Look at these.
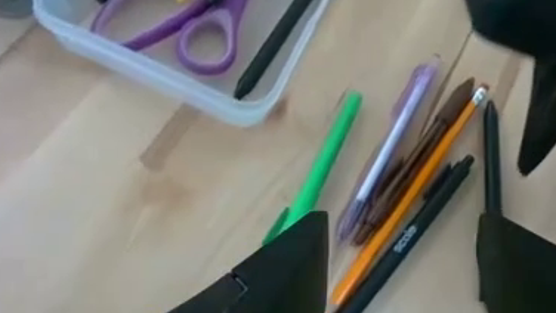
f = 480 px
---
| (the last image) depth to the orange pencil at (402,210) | 29.0 cm. |
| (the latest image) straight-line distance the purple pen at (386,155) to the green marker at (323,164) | 4.4 cm. |
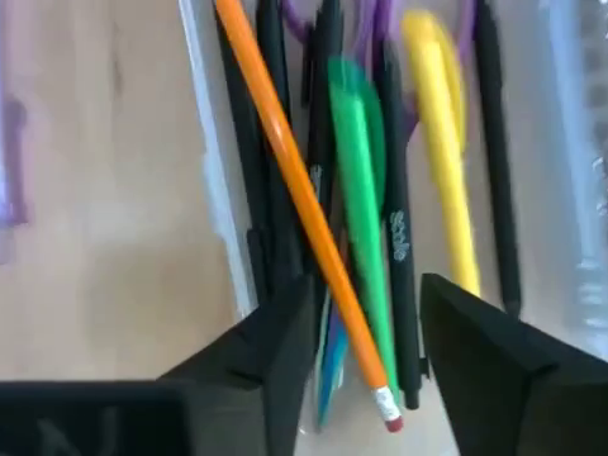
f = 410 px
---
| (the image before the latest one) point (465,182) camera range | 30.8 cm. |
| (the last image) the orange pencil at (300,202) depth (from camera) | 13.0 cm. |
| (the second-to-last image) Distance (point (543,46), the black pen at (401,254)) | 14.4 cm. |
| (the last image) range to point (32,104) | 14.7 cm. |
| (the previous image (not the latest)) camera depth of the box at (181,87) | 28.5 cm. |
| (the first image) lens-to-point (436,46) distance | 34.4 cm. |
